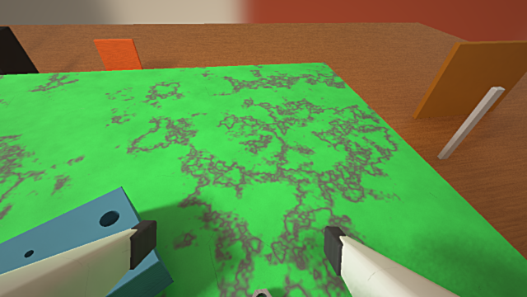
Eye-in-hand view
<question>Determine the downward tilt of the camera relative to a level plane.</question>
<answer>42 deg.</answer>
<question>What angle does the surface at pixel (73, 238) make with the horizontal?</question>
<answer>0 deg.</answer>
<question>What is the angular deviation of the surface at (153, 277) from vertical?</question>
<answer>0 deg.</answer>
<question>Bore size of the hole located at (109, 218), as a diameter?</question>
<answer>1.4 cm.</answer>
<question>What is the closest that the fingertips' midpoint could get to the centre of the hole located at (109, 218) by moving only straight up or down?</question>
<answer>11.2 cm.</answer>
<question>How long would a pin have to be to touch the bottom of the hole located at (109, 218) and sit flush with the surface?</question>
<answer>1.1 cm.</answer>
